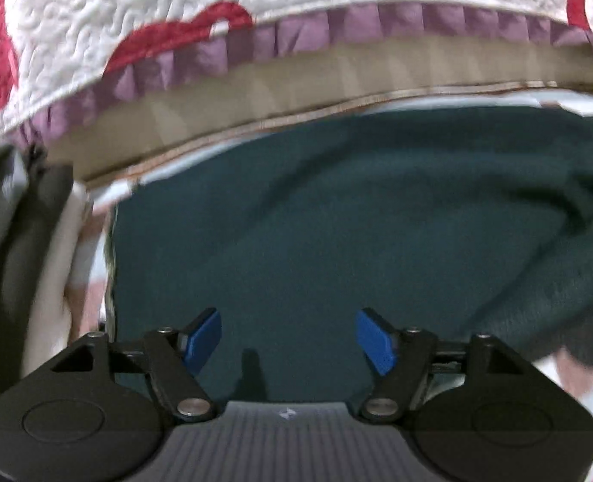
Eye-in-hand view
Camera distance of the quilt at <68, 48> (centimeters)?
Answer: 25.2
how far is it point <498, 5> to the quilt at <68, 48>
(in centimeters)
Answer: 53.7
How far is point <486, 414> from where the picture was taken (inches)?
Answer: 2.0
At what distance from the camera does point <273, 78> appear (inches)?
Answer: 13.8
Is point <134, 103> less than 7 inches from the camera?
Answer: no
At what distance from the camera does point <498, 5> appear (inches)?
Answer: 10.5
